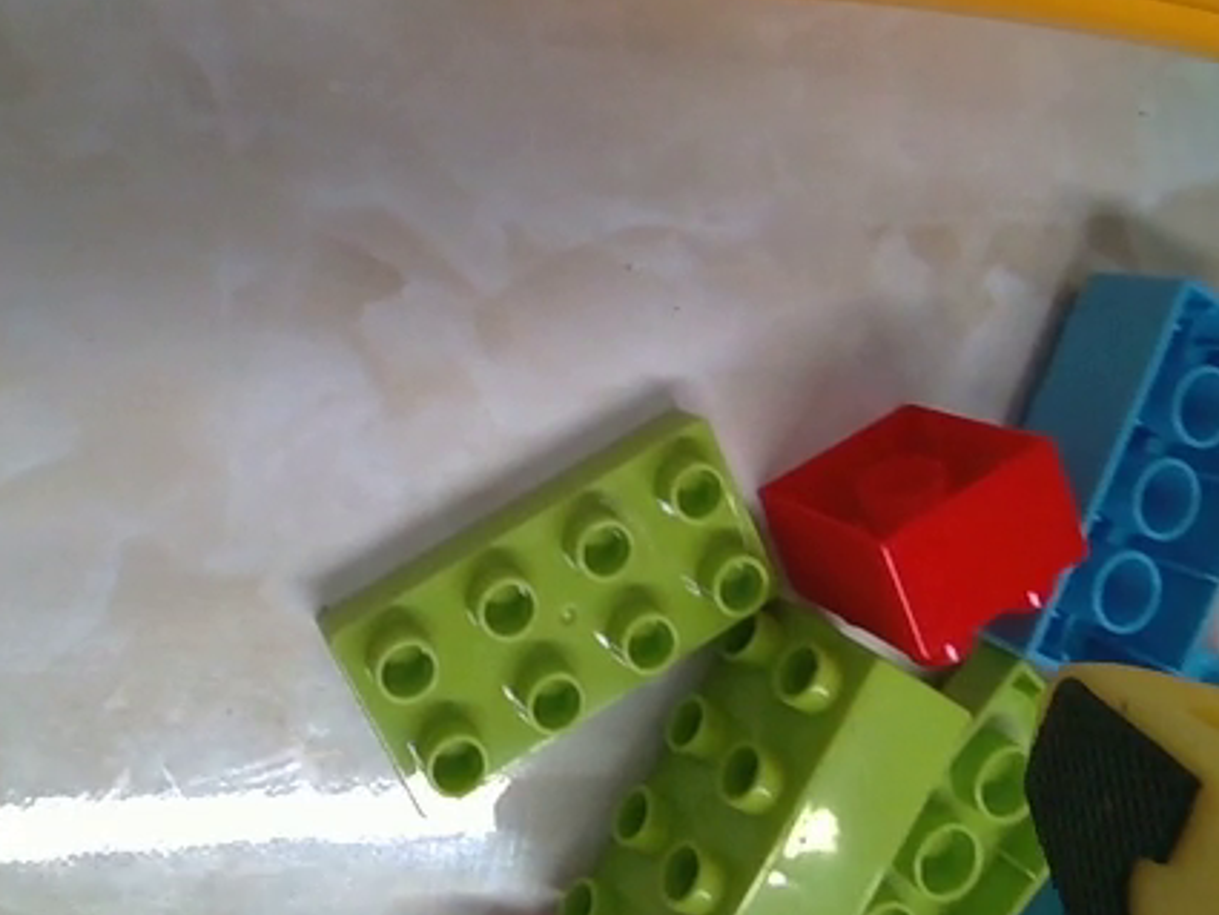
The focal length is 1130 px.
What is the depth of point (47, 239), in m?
0.148
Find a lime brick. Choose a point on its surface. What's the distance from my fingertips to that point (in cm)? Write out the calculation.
Where the fingertips would meet: at (475, 714), depth ≈ 9.4 cm
Lime brick: at (555, 612), depth ≈ 16.2 cm
Forward = object depth - fingertip depth = 16.2 - 9.4 = 6.8 cm
Right of the fingertips ≈ 1.2 cm
Down from the fingertips ≈ 1.0 cm
Straight-line distance = √(forward² + right² + down²) = √(6.8² + 1.2² + 1.0²) = 7.0 cm
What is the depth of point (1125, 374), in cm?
17.6
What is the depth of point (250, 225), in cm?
15.5
